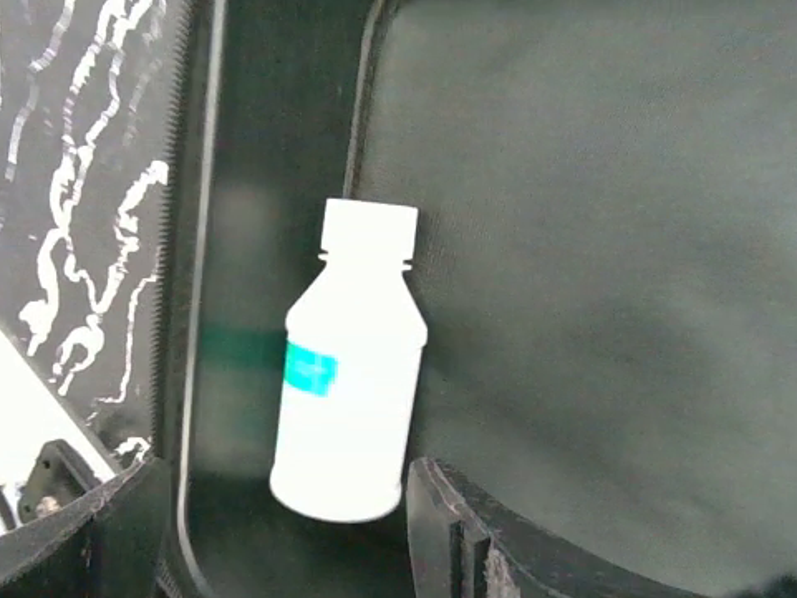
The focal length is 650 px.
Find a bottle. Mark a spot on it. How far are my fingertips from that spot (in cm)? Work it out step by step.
Where the fingertips would meet: pixel (287, 470), depth ≈ 14.9 cm
Bottle: pixel (350, 383), depth ≈ 20.0 cm
Forward = object depth - fingertip depth = 20.0 - 14.9 = 5.1 cm
Right of the fingertips ≈ 1.7 cm
Down from the fingertips ≈ -2.1 cm
Total distance = √(forward² + right² + down²) = √(5.1² + 1.7² + (-2.1)²) = 5.8 cm
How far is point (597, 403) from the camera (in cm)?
20.6
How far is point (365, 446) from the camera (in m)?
0.21
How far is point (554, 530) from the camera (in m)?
0.22
